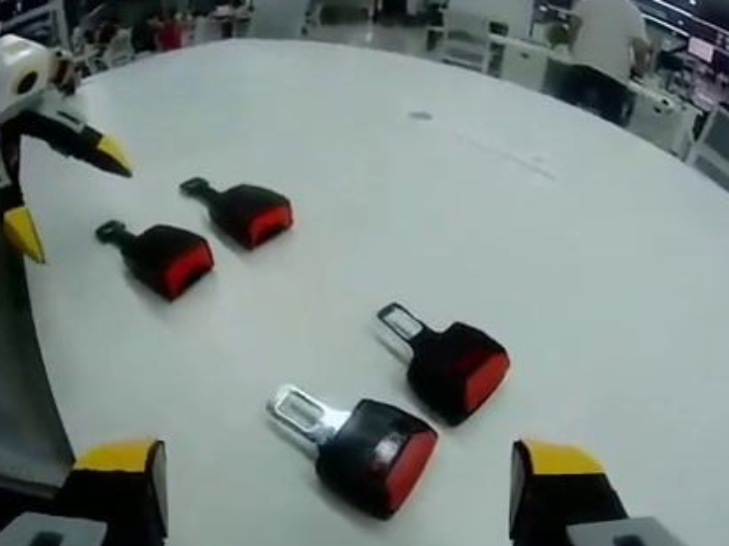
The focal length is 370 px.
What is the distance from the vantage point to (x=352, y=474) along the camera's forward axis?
16.2 centimetres

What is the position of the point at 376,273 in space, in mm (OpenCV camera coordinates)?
(10, 0, 312)

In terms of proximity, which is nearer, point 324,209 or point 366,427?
point 366,427

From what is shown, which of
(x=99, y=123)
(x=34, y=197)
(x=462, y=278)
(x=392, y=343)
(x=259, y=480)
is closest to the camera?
(x=259, y=480)

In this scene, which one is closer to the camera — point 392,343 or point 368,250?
point 392,343

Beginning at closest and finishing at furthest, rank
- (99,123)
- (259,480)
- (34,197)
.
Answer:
(259,480)
(34,197)
(99,123)

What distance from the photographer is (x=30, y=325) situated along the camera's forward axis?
22.2cm

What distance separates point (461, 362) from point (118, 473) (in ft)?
0.606

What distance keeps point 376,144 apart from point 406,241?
24.3cm

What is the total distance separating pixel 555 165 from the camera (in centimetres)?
59.0

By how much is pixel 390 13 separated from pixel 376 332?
532.6 cm

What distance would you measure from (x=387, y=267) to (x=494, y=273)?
3.97 inches

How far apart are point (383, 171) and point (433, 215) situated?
0.112m

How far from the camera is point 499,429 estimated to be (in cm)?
20.9

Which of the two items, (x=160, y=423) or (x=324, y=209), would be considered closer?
(x=160, y=423)

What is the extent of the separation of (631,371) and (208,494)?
0.327 m

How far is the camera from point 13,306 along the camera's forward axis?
0.767ft

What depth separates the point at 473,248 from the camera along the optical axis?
35.5 cm

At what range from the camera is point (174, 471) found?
0.544 feet

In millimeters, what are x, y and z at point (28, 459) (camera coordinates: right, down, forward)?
(-195, 110, 131)

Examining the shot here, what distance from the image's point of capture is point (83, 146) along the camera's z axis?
0.235 metres

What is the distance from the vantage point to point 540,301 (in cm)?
30.5

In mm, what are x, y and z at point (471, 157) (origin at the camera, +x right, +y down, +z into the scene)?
(170, -182, 550)
